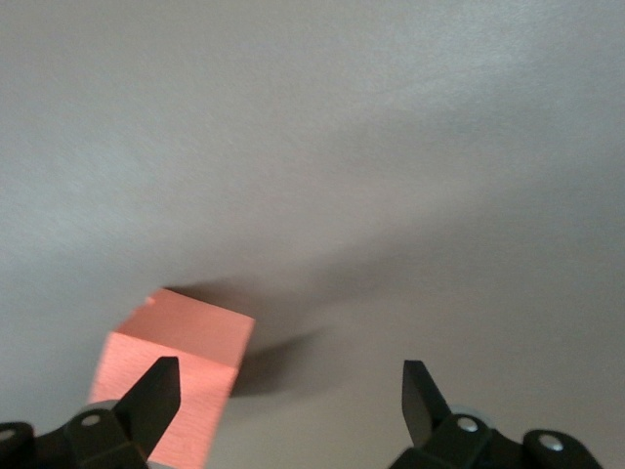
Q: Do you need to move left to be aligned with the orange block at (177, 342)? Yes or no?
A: yes
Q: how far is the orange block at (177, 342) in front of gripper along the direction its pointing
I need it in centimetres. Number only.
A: 1.1
